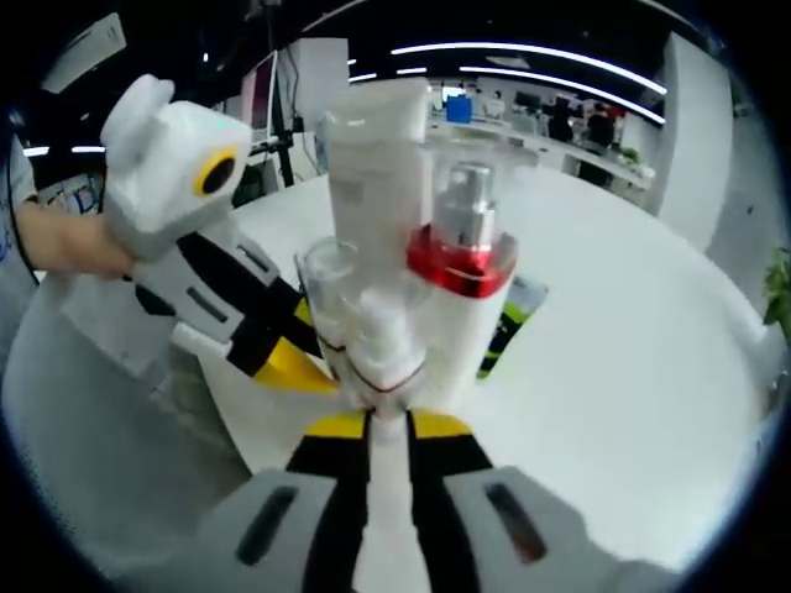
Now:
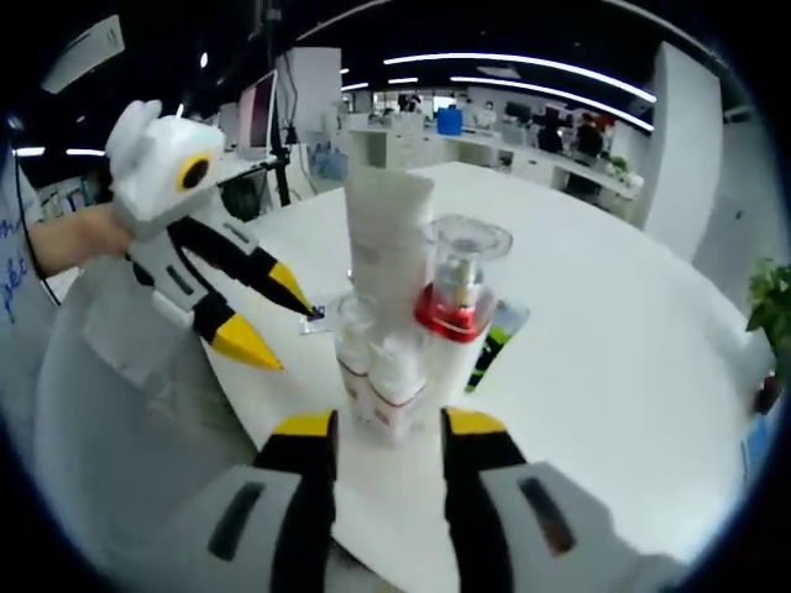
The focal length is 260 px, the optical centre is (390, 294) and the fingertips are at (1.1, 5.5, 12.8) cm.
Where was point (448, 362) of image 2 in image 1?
[456, 329]
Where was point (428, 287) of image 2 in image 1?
[425, 228]
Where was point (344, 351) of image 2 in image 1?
[317, 317]
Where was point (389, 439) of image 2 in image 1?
[383, 434]
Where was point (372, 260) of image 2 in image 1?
[355, 197]
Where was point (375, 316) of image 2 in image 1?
[352, 263]
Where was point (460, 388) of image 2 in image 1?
[473, 369]
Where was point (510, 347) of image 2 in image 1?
[527, 327]
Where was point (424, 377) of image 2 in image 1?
[422, 351]
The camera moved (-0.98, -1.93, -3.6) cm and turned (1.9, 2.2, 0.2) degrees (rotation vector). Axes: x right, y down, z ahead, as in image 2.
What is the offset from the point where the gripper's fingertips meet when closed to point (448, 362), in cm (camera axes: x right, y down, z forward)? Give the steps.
Same point in image 1: (456, 329)
Lens distortion: small
Corrected for the turn = (456, 329) rotated by (-1.9, -2.2, -0.2) degrees = (446, 337)
Shift in y = 337 − 362 = -25 px
Pixels from centre = 337 − 294 = 43 px
Depth = (focal length × move down − pixels from centre × move ahead) / shift = (260 × (-1.93) − 43 × (-3.6)) / (-25) = (-501.8 − (-154.8)) / (-25) = -347 / (-25) = 13.9 cm
Right of the camera ≈ 3.2 cm
Down from the camera ≈ 3.8 cm
Offset = (right, down, depth) − fingertips = (3.2, 3.8, 13.9) − (1.1, 5.5, 12.8) = (2.1, -1.7, 1.1) cm
Is that point where the fingertips would close? maybe
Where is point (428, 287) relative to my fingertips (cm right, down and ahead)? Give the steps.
Same point in image 1: (425, 228)
Lens distortion: small
Corrected for the turn = (425, 228) rotated by (-1.9, -2.2, -0.2) degrees = (414, 237)
Shift in y = 237 − 287 = -50 px
Pixels from centre = 237 − 294 = -57 px
Depth = (focal length × move down − pixels from centre × move ahead) / shift = (260 × (-1.93) − (-57) × (-3.6)) / (-50) = (-501.8 − 205.2) / (-50) = -707 / (-50) = 14.1 cm
Right of the camera = (x − centre x) × depth / focal length = (428 − 390) × 14.1 / 260 = 2.1 cm
Down from the camera = (y − centre y) × depth / focal length = (287 − 294) × 14.1 / 260 = -0.4 cm
Offset = (right, down, depth) − fingertips = (2.1, -0.4, 14.1) − (1.1, 5.5, 12.8) = (1.0, -5.9, 1.3) cm
Is that point where the fingertips would close? no
